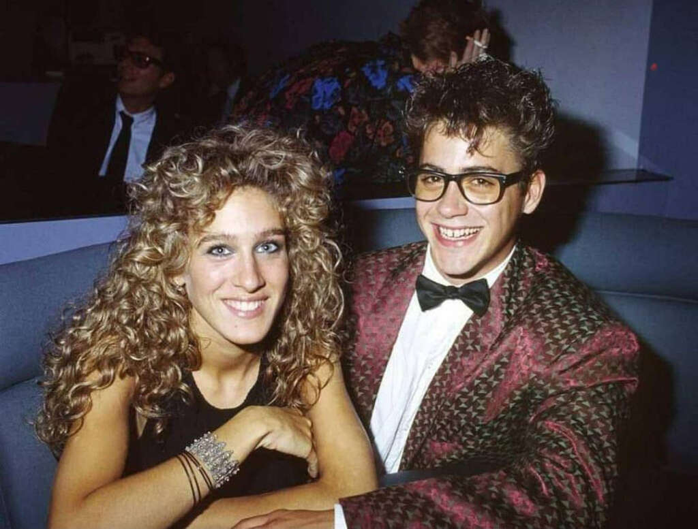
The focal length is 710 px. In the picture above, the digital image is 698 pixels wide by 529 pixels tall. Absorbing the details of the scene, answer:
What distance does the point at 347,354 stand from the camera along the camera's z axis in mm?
1990

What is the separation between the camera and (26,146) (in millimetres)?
3824

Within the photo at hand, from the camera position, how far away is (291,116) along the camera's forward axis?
9.77 feet

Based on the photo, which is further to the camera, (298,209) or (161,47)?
(161,47)

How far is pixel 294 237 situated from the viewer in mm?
1761

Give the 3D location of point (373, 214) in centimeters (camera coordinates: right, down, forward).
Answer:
(8, -17, 246)

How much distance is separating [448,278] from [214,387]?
682mm

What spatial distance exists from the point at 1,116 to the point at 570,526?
7.19 meters

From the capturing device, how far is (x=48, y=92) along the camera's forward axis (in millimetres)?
7488

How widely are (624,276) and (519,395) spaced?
1.05 m

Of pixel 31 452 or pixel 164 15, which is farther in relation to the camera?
pixel 164 15

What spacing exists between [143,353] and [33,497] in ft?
1.35

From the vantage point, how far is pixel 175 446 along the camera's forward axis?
166cm

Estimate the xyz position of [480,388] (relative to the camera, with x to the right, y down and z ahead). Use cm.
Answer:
(32, 31, 175)

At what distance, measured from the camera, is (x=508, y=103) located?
5.86ft

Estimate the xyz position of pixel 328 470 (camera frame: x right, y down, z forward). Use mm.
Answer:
(-48, 474, 1637)

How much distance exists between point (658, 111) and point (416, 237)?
2.17 meters

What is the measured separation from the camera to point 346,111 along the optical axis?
9.44 feet

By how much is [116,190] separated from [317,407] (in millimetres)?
1199

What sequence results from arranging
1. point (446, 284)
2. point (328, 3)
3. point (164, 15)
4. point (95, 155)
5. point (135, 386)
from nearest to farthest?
point (135, 386), point (446, 284), point (95, 155), point (328, 3), point (164, 15)

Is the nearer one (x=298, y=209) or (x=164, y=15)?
(x=298, y=209)

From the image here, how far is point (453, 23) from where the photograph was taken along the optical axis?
2932 mm

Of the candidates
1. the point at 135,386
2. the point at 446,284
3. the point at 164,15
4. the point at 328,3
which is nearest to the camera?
the point at 135,386
